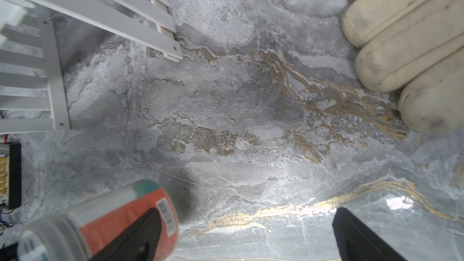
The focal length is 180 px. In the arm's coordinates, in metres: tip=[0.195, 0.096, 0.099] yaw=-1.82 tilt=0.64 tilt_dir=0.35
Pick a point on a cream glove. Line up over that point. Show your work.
Cream glove: pixel (429, 18)
Spot straight below the gripper: (286, 176)
Error right in the picture ≈ 0.106 m
Error up in the picture ≈ 0.118 m
Picture right, in the arm's axes = (cos(yaw), sin(yaw)) = (cos(-1.82), sin(-1.82)) = (-0.247, -0.969)
Picture up, in the arm's axes = (-sin(yaw), cos(yaw)) = (0.969, -0.247)
Move = error right · picture right + error up · picture up = 0.106 · (-0.247, -0.969) + 0.118 · (0.969, -0.247) = (0.088, -0.132) m
Goal = tip + move = (0.195, 0.096) + (0.088, -0.132) = (0.283, -0.036) m
Distance to move = √(0.088² + (-0.132)²) = 0.159 m
Lined up already (within 0.02 m)? 0.159 ≥ 0.02, so no
